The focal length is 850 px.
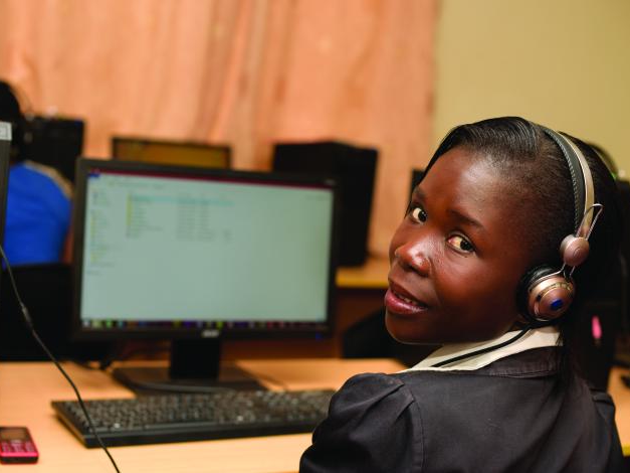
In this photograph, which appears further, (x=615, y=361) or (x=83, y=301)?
(x=615, y=361)

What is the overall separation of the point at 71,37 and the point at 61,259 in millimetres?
766

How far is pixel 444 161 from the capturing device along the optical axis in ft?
3.24

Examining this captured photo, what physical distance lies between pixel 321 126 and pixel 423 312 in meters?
2.31

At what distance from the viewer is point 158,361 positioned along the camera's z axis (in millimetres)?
1818

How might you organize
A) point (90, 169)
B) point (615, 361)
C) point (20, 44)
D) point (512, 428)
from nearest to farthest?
point (512, 428)
point (90, 169)
point (615, 361)
point (20, 44)

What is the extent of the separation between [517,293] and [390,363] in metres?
1.03

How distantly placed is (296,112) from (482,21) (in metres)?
0.93

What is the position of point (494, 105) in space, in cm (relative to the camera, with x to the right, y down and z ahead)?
(75, -55, 354)

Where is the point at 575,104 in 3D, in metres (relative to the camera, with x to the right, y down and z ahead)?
(1.14, -0.58, 3.70)

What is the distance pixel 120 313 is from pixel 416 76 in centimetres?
208

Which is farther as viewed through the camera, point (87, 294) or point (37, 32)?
point (37, 32)

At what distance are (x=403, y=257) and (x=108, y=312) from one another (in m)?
0.77

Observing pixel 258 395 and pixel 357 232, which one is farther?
pixel 357 232

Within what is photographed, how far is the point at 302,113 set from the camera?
126 inches

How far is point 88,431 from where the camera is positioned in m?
1.27

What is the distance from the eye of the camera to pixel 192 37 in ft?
9.66

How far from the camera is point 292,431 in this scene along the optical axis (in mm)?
1420

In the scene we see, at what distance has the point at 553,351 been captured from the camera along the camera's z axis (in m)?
0.99

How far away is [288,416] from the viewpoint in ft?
4.75

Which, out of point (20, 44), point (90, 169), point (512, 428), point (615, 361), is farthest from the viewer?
point (20, 44)

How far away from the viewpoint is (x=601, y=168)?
0.98 meters

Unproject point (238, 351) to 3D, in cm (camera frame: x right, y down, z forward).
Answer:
(-25, 38, 280)
